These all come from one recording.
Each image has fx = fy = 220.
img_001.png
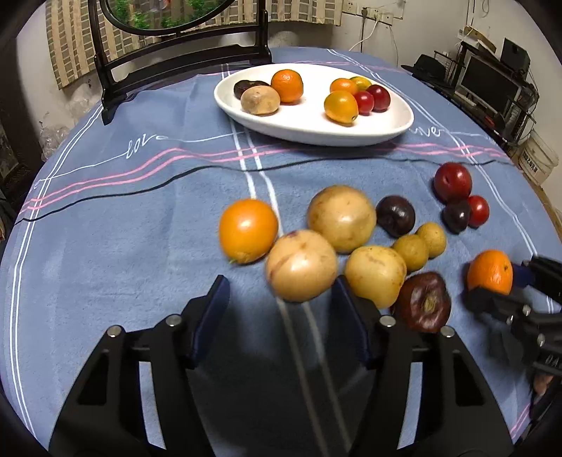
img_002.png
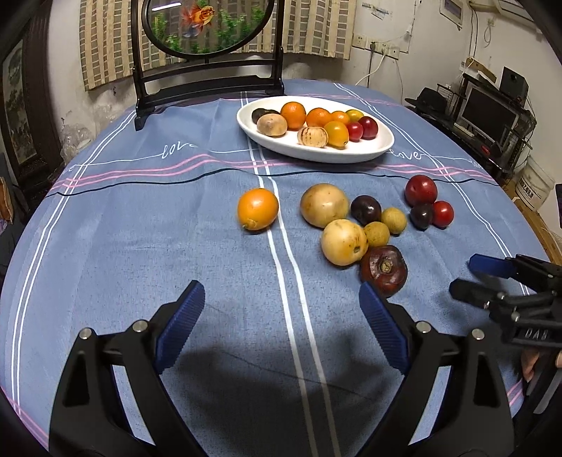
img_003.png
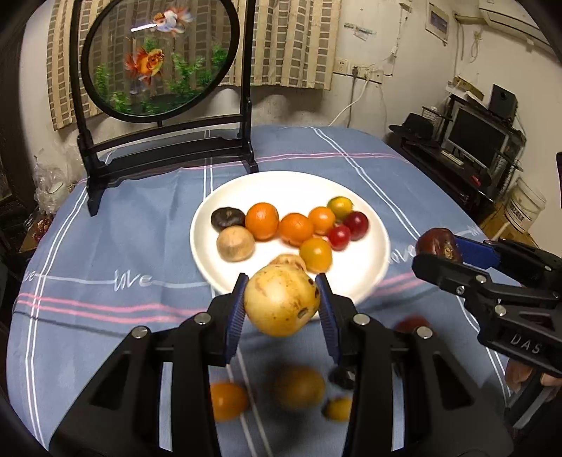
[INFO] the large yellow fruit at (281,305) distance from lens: 9.0cm
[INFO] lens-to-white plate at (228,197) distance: 31.7cm
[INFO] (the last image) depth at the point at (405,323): 17.9cm
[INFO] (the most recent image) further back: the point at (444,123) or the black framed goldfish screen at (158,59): the point at (444,123)
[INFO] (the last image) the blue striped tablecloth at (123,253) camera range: 23.9cm
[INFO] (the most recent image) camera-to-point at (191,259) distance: 25.4cm
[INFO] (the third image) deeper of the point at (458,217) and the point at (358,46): the point at (358,46)
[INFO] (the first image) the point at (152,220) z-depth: 14.8cm
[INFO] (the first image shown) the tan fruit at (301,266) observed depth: 10.4cm
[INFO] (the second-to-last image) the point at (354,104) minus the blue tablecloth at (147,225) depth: 27.2cm
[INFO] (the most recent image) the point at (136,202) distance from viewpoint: 32.0cm
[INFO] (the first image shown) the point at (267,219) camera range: 12.3cm
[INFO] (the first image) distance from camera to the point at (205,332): 7.5cm
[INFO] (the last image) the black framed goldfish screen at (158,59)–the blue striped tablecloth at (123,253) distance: 32.4cm
